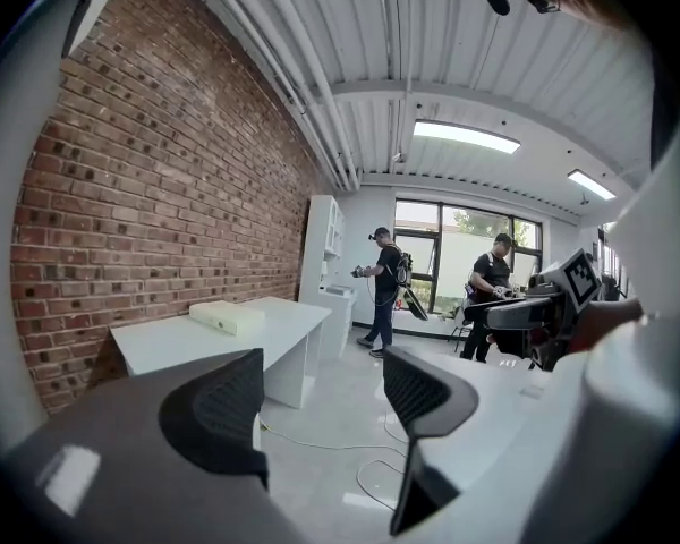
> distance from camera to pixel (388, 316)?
2.16 meters
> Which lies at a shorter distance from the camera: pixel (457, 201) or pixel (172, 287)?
Pixel (172, 287)
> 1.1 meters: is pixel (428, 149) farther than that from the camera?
Yes
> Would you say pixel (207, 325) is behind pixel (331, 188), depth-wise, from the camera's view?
No
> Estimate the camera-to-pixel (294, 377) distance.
1.06 meters
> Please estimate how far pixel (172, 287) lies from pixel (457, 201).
4.25 meters
